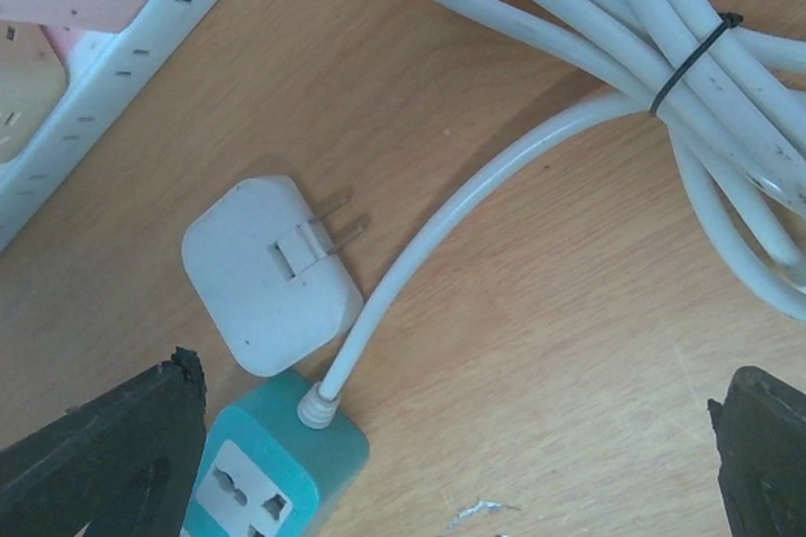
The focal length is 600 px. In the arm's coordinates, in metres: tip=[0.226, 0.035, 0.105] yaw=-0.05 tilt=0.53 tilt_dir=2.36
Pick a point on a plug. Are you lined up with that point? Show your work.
Plug: at (269, 276)
Going straight down, the gripper lands at: (590, 263)
Gap right in the picture ≈ -0.111 m
Gap up in the picture ≈ -0.012 m
Picture right, in the arm's axes = (cos(yaw), sin(yaw)) = (cos(-0.05), sin(-0.05)) = (0.999, -0.050)
Picture up, in the arm's axes = (-sin(yaw), cos(yaw)) = (0.050, 0.999)
Move = gap right × picture right + gap up × picture up = -0.111 × (0.999, -0.050) + (-0.012) × (0.050, 0.999) = (-0.111, -0.006) m
Goal = tip + move = (0.226, 0.035) + (-0.111, -0.006) = (0.115, 0.029) m
Distance to move = √((-0.111)² + (-0.006)²) = 0.111 m
Lined up (within 0.02 m)? 0.111 ≥ 0.02, so no
